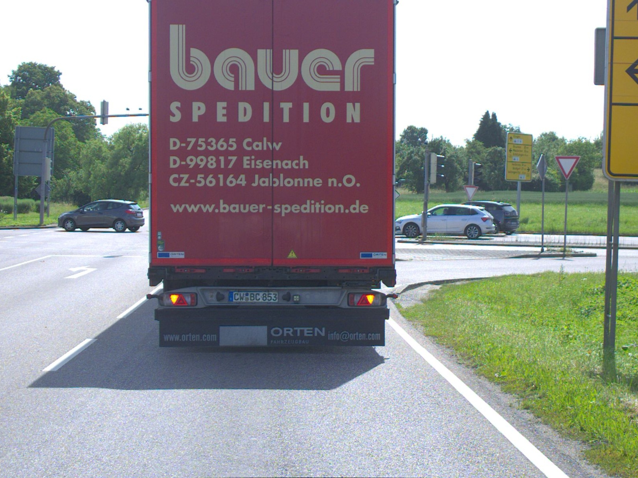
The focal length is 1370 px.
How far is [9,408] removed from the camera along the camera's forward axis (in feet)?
33.8

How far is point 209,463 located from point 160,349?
670 centimetres

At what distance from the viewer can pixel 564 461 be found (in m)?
8.39

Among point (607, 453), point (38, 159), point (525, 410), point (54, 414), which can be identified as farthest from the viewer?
point (38, 159)

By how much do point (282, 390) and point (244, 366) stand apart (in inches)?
70.6

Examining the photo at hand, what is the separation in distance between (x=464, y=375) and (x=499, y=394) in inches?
53.1

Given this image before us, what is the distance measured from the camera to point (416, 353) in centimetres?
1461

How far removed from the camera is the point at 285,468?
26.5 feet

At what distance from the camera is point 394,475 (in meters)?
7.91

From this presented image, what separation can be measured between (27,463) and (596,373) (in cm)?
658

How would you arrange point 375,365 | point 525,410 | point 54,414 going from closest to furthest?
point 54,414
point 525,410
point 375,365

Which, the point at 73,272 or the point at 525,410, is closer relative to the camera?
the point at 525,410

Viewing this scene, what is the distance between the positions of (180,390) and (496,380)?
292 centimetres

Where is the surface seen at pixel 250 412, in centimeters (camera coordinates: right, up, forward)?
(-51, -130, 1025)

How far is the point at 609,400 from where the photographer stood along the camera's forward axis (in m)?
10.6

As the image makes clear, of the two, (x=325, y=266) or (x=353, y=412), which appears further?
(x=325, y=266)

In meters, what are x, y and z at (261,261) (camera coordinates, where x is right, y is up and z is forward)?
(-0.58, -0.23, 13.90)

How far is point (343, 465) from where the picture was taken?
8.21 meters

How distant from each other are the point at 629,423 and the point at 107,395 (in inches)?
161

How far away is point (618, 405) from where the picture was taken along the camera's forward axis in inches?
411

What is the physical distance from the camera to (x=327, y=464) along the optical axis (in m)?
8.20

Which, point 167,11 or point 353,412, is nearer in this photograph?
point 353,412

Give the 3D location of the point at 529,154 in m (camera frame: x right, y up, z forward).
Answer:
(11.07, 4.40, 71.89)
